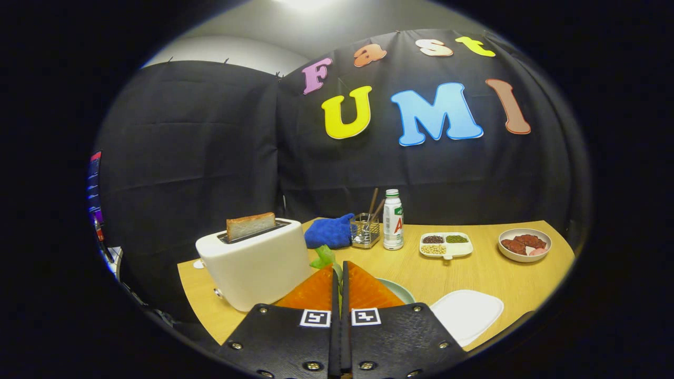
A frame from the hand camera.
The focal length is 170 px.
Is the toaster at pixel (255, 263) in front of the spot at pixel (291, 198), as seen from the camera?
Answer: yep
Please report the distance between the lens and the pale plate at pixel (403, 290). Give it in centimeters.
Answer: about 25.6 centimeters
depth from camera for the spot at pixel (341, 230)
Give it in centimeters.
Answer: about 55.5 centimeters
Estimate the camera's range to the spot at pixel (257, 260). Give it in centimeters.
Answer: about 24.7 centimeters
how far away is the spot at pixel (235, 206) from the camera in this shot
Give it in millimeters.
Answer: about 904 millimeters
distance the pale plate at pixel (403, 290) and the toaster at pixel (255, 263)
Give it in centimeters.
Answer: about 26.8 centimeters
